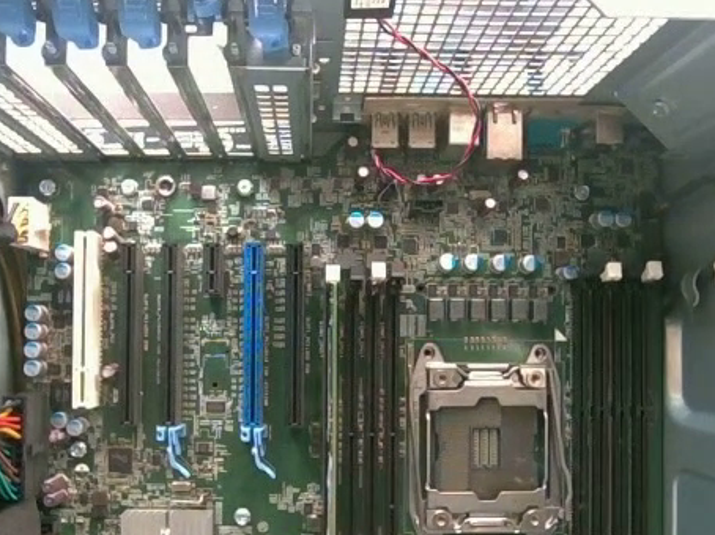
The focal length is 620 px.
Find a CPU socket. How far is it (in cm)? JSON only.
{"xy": [487, 458], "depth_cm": 31.2}
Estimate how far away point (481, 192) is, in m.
0.314
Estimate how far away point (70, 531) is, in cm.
31.2
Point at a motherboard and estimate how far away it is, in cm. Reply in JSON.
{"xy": [311, 367], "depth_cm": 31.4}
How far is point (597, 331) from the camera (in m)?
0.313
